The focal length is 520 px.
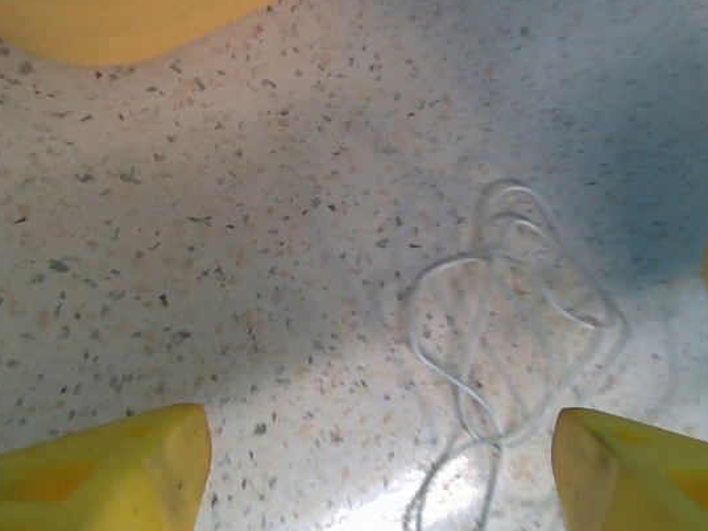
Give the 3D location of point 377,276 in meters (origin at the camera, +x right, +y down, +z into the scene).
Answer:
(0.008, 0.003, 0.174)

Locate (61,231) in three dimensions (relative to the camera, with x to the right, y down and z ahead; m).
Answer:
(-0.082, -0.010, 0.146)

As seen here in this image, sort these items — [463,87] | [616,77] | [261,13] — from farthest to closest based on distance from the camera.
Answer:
[616,77] → [463,87] → [261,13]

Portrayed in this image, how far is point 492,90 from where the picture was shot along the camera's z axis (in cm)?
19.6

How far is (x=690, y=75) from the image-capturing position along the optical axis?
0.231m

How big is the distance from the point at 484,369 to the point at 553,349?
1.21 inches

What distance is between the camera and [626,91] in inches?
8.58

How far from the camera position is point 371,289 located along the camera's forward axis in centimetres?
17.3

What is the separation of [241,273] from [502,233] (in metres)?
0.097

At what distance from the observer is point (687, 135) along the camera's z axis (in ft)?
0.744

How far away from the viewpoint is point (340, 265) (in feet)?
0.559

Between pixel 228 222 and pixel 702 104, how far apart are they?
0.225 m

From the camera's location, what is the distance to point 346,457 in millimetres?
165

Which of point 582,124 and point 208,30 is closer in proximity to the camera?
point 208,30

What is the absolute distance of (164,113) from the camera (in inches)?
6.22

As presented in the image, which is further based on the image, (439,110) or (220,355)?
(439,110)

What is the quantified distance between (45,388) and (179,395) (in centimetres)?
3.5

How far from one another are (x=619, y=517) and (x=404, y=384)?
0.345ft

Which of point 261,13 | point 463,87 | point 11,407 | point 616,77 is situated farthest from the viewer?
point 616,77

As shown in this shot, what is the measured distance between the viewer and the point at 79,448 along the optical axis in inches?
2.98

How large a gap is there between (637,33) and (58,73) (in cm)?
23.3

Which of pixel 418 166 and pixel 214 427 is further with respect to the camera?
pixel 418 166

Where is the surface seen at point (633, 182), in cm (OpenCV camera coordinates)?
(12.0, -3.6, 21.4)
